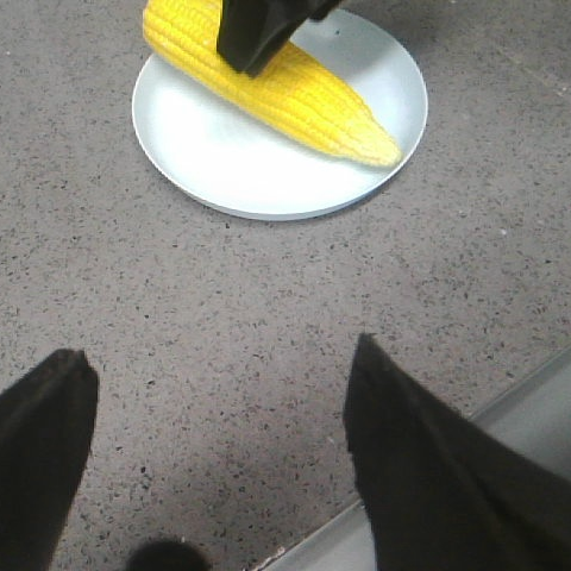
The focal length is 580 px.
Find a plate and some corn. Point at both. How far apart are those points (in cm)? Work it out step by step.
Plate: at (226, 159), depth ≈ 36.4 cm
Corn: at (295, 95), depth ≈ 33.8 cm
Offset in the image plane ≈ 5.1 cm
Depth offset = 36.4 - 33.8 = 2.6 cm
Distance = √(offset in the image plane² + depth offset²) = √(5.1² + 2.6²) = 5.7 cm
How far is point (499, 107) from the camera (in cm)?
37.8
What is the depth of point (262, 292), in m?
0.32
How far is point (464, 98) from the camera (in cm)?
38.4
